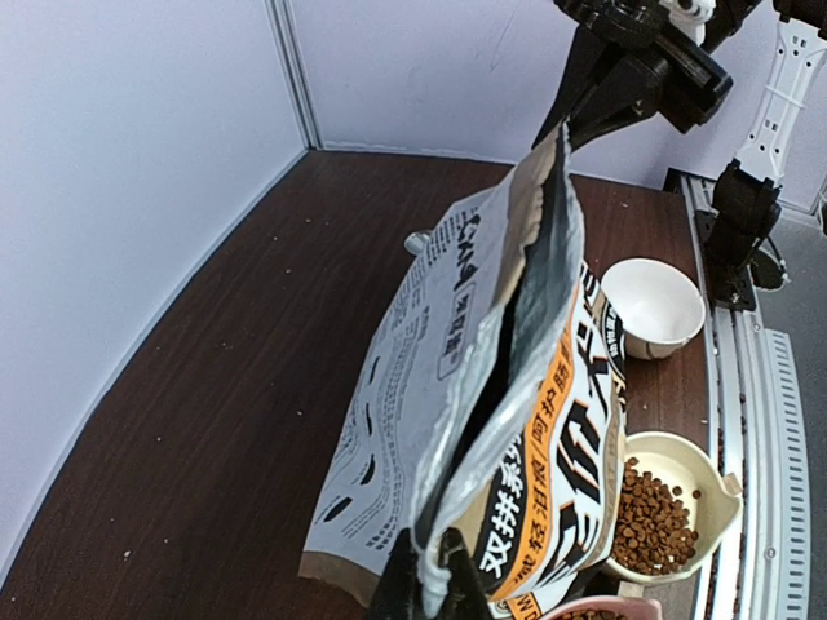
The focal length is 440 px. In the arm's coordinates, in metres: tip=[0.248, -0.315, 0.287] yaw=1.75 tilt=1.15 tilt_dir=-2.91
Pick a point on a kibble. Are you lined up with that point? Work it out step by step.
Kibble: pixel (655, 539)
Where the gripper would land, going straight down: (429, 549)
Error right in the picture: about 0.154 m
Error up in the picture: about 0.039 m
Picture right, in the arm's axes = (cos(yaw), sin(yaw)) = (cos(1.75), sin(1.75)) = (-0.178, 0.984)
Picture up, in the arm's axes = (-sin(yaw), cos(yaw)) = (-0.984, -0.178)
Move = error right * picture right + error up * picture up = 0.154 * (-0.178, 0.984) + 0.039 * (-0.984, -0.178) = (-0.066, 0.145) m
New position = tip + move = (0.248, -0.315) + (-0.066, 0.145) = (0.182, -0.170) m
Distance to move = sqrt((-0.066)^2 + 0.145^2) = 0.159 m
Lined up (within 0.02 m)? 0.159 >= 0.02, so no
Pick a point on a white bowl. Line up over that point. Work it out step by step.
White bowl: pixel (659, 304)
Where the gripper would land, going straight down: (429, 549)
Error right in the picture: about 0.234 m
Error up in the picture: about 0.289 m
Picture right, in the arm's axes = (cos(yaw), sin(yaw)) = (cos(1.75), sin(1.75)) = (-0.178, 0.984)
Picture up, in the arm's axes = (-sin(yaw), cos(yaw)) = (-0.984, -0.178)
Move = error right * picture right + error up * picture up = 0.234 * (-0.178, 0.984) + 0.289 * (-0.984, -0.178) = (-0.326, 0.179) m
New position = tip + move = (0.248, -0.315) + (-0.326, 0.179) = (-0.078, -0.136) m
Distance to move = sqrt((-0.326)^2 + 0.179^2) = 0.372 m
Lined up already (within 0.02 m)? 0.372 >= 0.02, so no
